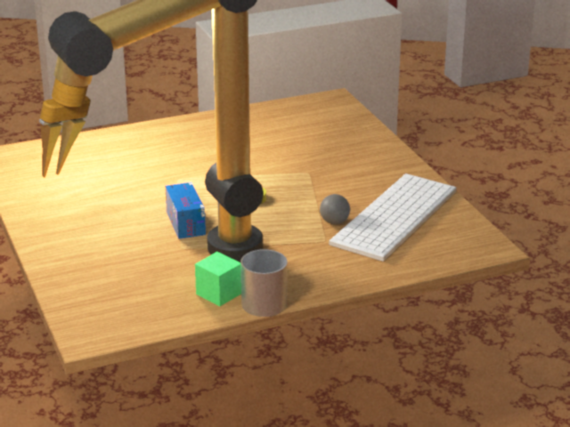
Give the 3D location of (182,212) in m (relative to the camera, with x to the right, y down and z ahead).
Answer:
(-0.218, -0.003, 2.804)

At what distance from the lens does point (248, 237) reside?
2.764 m

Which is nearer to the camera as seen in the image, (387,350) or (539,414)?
(539,414)

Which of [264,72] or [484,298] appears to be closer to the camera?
[484,298]

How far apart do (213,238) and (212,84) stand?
135.2 cm

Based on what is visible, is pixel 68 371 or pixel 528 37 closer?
pixel 68 371

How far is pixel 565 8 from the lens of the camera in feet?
17.413

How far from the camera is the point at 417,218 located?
9.447 ft

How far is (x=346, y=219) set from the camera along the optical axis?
2872mm

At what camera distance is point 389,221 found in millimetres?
2869

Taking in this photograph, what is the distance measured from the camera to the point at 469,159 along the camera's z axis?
14.834 feet

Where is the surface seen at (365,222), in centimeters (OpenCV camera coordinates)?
(17.5, 2.0, 286.2)

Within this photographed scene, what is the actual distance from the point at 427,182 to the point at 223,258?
61.9 centimetres

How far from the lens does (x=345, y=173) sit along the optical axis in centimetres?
309.8

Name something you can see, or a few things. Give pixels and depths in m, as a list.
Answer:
- ball [335, 209]: 2.848 m
- mug [264, 283]: 2.537 m

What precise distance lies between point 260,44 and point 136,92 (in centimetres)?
112.1

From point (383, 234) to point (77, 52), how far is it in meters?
0.823

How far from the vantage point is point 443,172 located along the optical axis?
4.441 metres
